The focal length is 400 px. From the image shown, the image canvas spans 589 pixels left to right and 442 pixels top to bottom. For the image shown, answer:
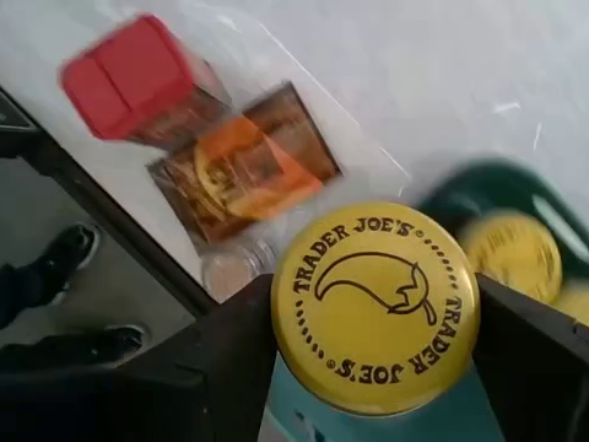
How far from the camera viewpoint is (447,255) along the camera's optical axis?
0.09 meters

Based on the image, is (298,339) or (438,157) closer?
(298,339)

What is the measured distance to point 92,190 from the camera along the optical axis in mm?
325

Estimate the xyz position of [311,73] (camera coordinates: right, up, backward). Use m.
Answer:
(0.013, 0.109, -0.296)

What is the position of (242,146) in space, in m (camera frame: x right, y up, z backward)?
(-0.037, 0.054, -0.296)

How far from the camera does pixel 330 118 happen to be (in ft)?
0.97

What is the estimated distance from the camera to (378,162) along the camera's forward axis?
0.29 meters

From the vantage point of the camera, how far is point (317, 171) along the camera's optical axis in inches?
11.44

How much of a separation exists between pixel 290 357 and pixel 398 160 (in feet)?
0.76

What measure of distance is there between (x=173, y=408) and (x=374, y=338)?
0.05 meters

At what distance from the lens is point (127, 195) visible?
12.72 inches

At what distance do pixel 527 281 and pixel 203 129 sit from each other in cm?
23.5

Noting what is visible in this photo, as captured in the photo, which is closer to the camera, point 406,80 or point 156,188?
point 406,80

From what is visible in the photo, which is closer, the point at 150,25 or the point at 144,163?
the point at 150,25

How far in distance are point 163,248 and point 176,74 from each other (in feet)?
0.49

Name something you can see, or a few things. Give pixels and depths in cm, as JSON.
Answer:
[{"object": "yellow-topped tin", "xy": [373, 295], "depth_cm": 9.1}, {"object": "green bin", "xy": [513, 195], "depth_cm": 21.2}]

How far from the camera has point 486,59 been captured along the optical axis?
0.910ft

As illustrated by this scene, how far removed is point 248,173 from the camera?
297 mm
